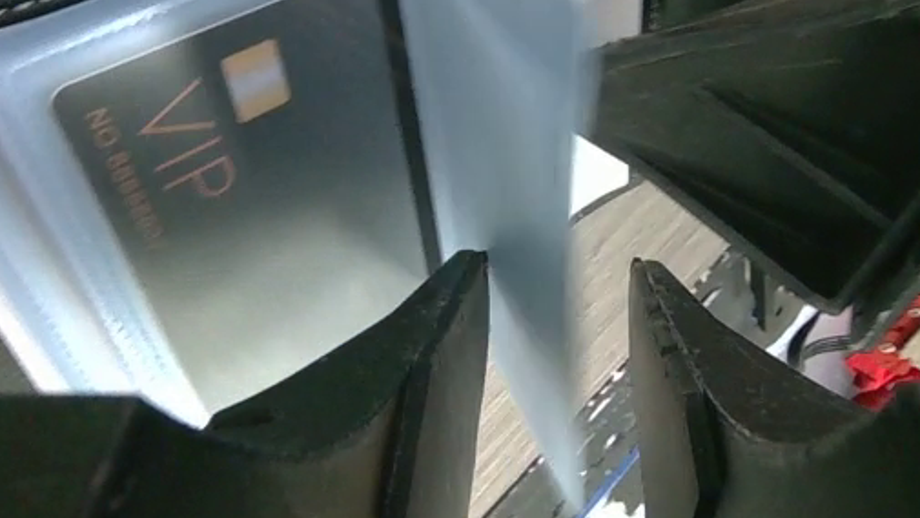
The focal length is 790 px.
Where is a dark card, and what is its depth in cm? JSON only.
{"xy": [243, 135], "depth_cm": 12.8}
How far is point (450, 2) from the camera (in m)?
0.136
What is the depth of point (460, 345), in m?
0.105
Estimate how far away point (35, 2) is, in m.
0.103
